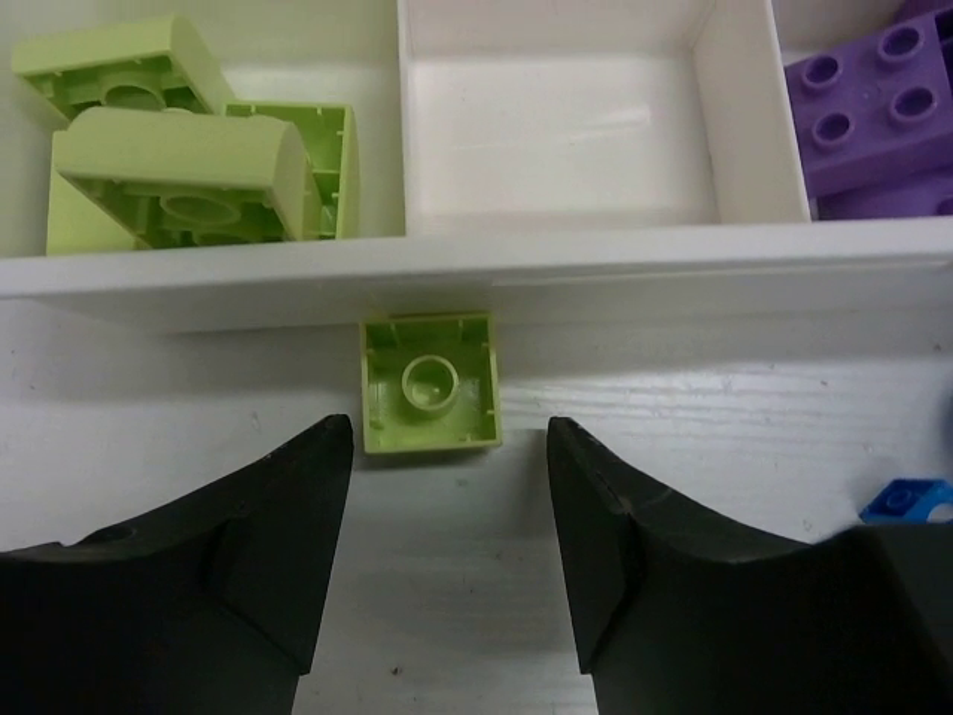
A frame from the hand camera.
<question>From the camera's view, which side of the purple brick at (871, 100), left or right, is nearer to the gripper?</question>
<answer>Left.</answer>
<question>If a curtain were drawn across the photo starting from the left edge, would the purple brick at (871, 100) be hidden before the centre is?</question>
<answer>No.</answer>
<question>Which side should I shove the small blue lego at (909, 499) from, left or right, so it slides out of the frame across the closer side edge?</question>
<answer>Left.</answer>
